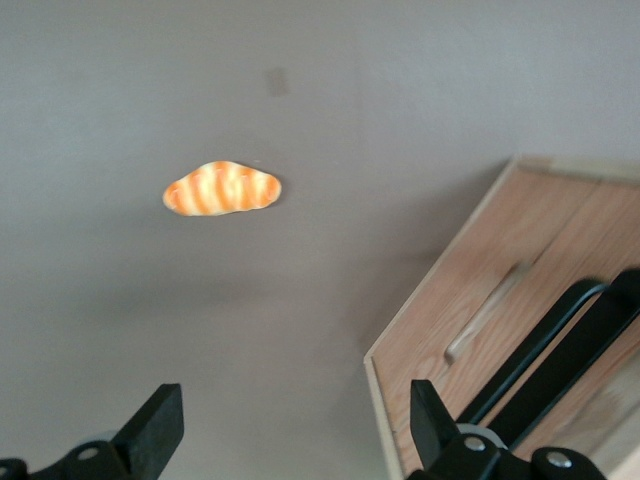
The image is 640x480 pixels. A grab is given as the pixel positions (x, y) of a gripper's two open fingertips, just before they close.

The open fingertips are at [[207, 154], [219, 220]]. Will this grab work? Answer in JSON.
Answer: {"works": true}

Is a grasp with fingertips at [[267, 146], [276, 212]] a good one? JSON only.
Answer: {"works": false, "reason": "slips"}

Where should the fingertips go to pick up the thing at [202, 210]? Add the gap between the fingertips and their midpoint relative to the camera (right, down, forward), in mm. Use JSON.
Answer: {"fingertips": [[215, 152], [230, 220]], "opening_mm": 83, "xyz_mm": [-120, -71, 468]}

